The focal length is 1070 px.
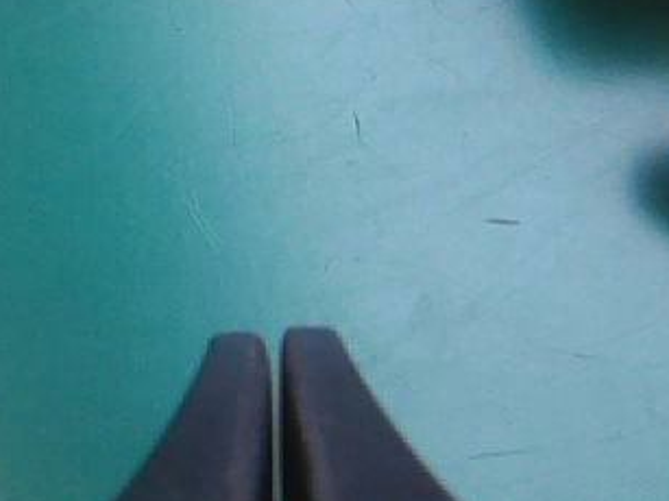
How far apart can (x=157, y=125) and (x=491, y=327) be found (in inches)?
4.44

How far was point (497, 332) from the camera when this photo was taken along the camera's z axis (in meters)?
0.30

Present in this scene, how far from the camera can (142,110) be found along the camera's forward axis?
1.049 ft

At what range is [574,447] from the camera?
29.2 centimetres

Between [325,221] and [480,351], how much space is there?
0.06 metres

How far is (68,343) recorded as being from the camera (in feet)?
0.99

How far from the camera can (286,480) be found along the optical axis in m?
0.10

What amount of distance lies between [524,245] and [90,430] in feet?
0.42

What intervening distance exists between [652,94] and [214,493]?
10.26 inches

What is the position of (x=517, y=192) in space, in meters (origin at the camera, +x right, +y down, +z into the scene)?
(0.052, -0.017, 0.310)

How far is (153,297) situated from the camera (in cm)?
30.5

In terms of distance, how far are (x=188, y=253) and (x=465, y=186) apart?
0.267 feet

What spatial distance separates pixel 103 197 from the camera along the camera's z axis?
31.3 centimetres

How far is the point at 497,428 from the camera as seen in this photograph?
29.3 cm

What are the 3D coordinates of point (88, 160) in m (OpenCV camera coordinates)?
(-0.073, -0.027, 0.316)

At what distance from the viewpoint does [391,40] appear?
1.063 feet

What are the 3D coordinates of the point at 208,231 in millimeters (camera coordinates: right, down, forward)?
(-36, -5, 309)

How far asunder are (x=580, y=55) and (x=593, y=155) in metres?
0.03
